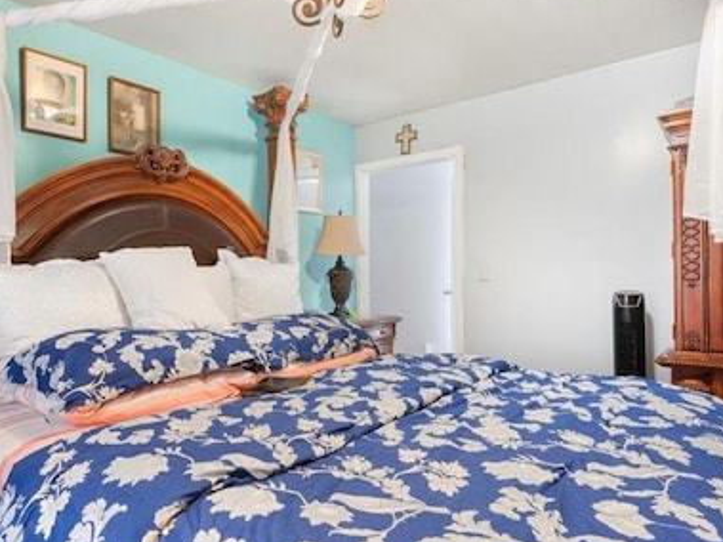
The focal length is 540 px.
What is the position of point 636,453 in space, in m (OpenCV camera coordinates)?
(0.64, 0.44, 1.42)

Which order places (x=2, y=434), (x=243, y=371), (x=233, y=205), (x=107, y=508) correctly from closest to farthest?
(x=107, y=508), (x=2, y=434), (x=243, y=371), (x=233, y=205)

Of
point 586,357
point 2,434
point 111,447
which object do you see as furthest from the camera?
point 586,357

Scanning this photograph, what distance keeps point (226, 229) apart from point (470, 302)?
195 cm

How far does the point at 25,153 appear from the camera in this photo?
226 cm

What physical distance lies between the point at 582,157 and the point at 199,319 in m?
2.72

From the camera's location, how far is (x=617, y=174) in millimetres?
3583

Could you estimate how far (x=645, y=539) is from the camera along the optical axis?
3.11 ft

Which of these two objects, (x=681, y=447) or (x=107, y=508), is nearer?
(x=107, y=508)

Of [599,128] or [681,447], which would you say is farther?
[599,128]

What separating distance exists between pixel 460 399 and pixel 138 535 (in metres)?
1.22

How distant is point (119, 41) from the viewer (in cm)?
266

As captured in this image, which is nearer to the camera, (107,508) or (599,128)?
(107,508)

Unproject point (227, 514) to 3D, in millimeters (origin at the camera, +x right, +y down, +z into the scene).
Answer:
(-238, 427, 915)

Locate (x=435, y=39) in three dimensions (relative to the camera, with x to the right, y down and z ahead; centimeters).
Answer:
(37, -123, 296)

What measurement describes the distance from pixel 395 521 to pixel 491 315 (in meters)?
3.20

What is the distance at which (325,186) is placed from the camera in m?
4.31

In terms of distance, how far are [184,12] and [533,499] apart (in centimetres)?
243

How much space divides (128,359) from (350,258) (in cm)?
292

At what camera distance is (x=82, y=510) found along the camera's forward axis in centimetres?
99

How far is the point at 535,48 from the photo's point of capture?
3.23 metres

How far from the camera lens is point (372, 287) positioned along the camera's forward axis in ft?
16.9

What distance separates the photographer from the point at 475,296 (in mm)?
4102
